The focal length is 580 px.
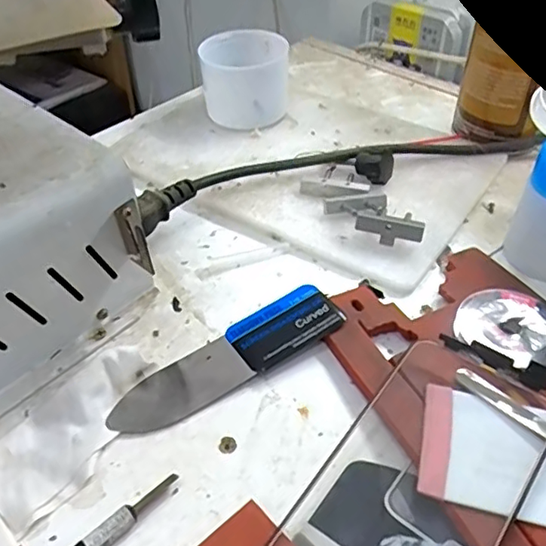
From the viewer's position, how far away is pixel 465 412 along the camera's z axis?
240 mm

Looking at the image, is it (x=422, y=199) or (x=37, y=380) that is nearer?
(x=37, y=380)

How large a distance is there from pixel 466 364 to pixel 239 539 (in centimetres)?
12.1

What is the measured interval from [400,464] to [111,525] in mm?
118

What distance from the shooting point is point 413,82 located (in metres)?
0.487

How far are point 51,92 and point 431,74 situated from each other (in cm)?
90.5

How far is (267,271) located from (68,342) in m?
0.112

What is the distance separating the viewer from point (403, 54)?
504mm

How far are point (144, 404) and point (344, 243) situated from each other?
144mm

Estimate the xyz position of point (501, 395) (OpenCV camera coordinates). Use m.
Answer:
(0.099, 0.053, 0.251)

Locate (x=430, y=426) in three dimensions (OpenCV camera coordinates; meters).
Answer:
(0.064, 0.063, 0.236)

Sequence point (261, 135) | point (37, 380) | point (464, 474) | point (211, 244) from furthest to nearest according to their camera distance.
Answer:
point (261, 135), point (211, 244), point (37, 380), point (464, 474)

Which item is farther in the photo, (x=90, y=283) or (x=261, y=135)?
(x=261, y=135)

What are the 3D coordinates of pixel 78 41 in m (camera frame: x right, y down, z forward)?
(-0.065, -0.078, 0.193)

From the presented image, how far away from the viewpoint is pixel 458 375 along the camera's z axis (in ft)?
0.836

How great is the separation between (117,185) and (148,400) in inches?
3.91

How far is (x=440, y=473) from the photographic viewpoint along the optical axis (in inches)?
8.68

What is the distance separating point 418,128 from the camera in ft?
1.392

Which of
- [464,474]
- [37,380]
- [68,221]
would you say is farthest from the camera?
[37,380]

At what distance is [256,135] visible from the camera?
41.2 cm

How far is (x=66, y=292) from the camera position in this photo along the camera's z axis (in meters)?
0.267

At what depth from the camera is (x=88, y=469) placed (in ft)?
0.780

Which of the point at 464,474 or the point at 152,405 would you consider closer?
the point at 464,474
